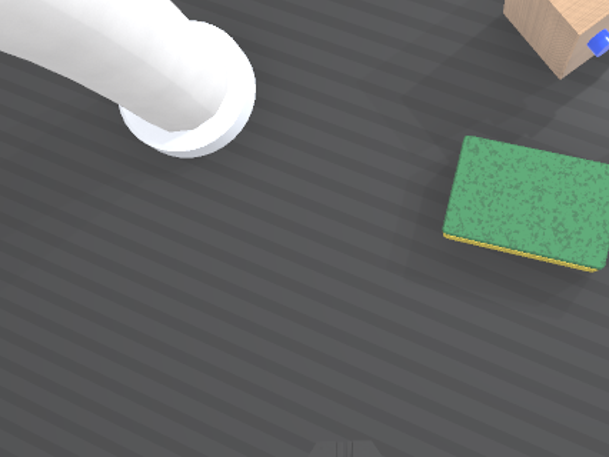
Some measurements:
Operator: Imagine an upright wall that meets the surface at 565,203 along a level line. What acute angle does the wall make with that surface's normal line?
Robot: Approx. 0°.
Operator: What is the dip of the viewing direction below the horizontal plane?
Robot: Approx. 76°.
